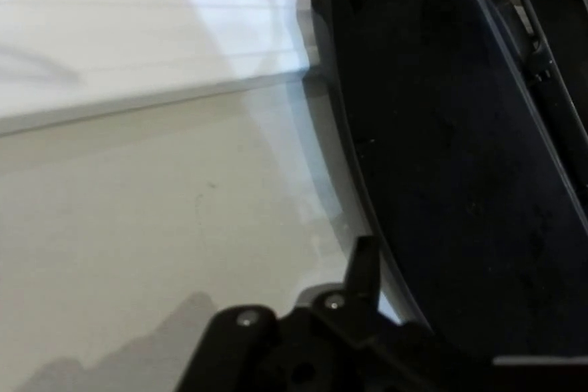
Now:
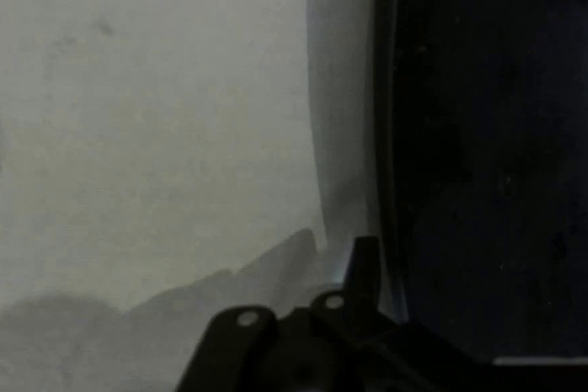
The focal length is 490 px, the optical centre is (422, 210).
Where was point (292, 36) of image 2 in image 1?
[297, 158]
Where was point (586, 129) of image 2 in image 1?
[526, 151]
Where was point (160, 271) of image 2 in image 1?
[267, 299]
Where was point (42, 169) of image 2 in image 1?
[204, 257]
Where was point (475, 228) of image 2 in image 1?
[458, 244]
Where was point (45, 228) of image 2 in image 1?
[213, 284]
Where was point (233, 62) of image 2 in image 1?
[271, 182]
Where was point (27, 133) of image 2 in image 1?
[195, 242]
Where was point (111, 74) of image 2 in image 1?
[220, 205]
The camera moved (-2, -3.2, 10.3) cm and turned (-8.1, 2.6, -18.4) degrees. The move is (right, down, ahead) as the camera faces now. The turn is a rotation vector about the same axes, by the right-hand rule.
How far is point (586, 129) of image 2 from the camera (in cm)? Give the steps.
Match in image 1: (526, 151)
Lens distortion: small
With the camera's turn undone = (526, 151) rotated by (8.1, -2.6, 18.4) degrees = (530, 114)
Parallax in x = 530 - 586 = -56 px
Pixels from centre = 530 - 422 = 108 px
Depth = (focal length * move right - pixels from centre * move ahead) / parallax = (490 * (-2) - 108 * 10.3) / (-56) = (-980 - 1112.4) / (-56) = -2092.4 / (-56) = 37.4 cm
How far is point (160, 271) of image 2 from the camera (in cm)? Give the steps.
Match in image 1: (267, 299)
Lens distortion: small
With the camera's turn undone = (267, 299) rotated by (8.1, -2.6, 18.4) degrees = (234, 174)
Parallax in y = 174 - 271 = -97 px
Pixels from centre = 174 - 210 = -36 px
Depth = (focal length * move down - pixels from centre * move ahead) / parallax = (490 * (-3.2) - (-36) * 10.3) / (-97) = (-1568 - (-370.8)) / (-97) = -1197.2 / (-97) = 12.3 cm
